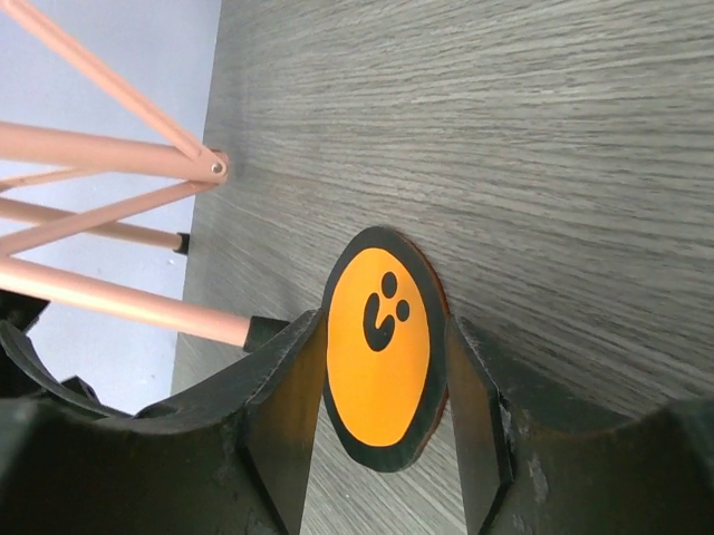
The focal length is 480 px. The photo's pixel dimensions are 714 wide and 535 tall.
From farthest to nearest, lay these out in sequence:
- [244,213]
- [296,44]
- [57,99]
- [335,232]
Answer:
[57,99]
[244,213]
[296,44]
[335,232]

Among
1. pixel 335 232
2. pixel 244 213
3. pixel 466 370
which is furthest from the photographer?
pixel 244 213

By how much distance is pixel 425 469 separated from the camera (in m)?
0.16

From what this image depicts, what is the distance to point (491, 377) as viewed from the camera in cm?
9.0

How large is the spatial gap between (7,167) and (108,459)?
44.4cm

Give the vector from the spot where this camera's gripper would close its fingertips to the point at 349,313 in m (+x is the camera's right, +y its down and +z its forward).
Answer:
(-0.011, 0.001, 0.047)

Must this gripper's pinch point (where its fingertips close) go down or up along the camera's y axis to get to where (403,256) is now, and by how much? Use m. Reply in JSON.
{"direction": "up", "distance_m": 0.021}

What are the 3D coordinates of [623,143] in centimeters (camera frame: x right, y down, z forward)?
(6.3, -3.0, 11.0)

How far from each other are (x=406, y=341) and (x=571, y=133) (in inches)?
3.35

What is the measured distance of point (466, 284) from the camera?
0.488ft

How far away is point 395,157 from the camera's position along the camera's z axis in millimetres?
183

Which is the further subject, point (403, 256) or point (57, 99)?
point (57, 99)

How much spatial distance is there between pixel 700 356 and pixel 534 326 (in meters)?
0.04

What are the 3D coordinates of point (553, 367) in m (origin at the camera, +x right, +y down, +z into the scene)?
(0.051, 0.026, 0.122)

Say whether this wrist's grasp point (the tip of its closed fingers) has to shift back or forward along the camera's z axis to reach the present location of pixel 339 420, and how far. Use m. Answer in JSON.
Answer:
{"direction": "forward", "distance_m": 0.048}

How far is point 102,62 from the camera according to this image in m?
0.26

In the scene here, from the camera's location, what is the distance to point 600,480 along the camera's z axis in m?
0.04

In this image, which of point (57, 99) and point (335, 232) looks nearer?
point (335, 232)

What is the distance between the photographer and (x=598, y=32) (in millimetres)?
116

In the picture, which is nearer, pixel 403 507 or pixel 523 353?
pixel 523 353

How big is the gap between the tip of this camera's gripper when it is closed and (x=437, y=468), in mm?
52

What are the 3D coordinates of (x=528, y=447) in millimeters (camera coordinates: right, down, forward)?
(21, 22, 58)

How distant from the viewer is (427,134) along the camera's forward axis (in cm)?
16.8

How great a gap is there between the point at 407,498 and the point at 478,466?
0.09 metres

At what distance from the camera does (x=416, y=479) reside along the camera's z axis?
0.535 ft

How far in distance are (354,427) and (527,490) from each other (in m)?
0.14

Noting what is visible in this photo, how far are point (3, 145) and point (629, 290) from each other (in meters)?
0.28
